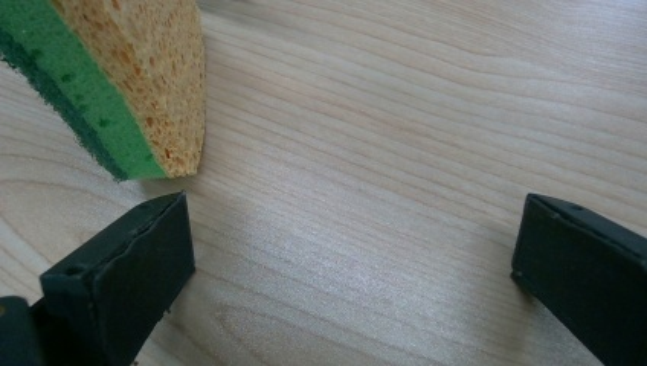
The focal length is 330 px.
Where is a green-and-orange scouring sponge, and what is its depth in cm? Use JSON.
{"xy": [106, 55], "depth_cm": 6.9}
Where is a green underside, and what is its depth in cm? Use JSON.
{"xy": [43, 51], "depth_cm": 6.6}
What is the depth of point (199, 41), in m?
0.119
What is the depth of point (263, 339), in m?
0.089
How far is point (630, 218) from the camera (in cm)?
10.4
